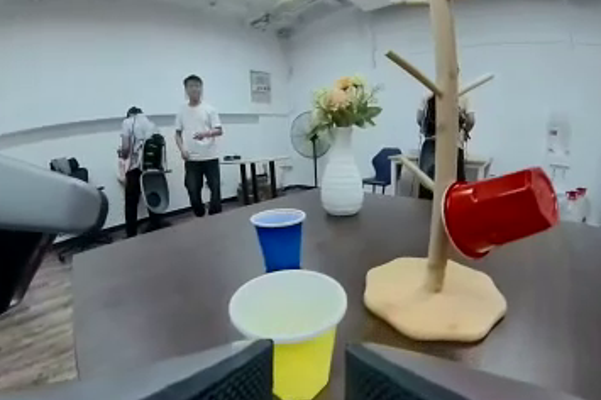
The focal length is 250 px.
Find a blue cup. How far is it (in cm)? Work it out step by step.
Pixel: (288, 236)
Endpoints: (259, 242), (301, 236)
Size in pixels = sqrt((301 - 259)**2 + (242 - 236)**2) = 42 px
Physical size ~ 5.3 cm
Depth = focal length * physical size / size in pixels = 250 * 5.3 / 42 = 31.5 cm
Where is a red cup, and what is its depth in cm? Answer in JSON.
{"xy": [488, 212], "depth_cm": 17.0}
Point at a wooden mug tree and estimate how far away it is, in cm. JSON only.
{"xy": [432, 300], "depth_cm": 23.7}
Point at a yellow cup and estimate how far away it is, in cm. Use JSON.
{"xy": [297, 309], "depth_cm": 16.7}
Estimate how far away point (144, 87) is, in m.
2.710
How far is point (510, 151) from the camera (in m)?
2.410
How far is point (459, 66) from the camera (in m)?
2.552
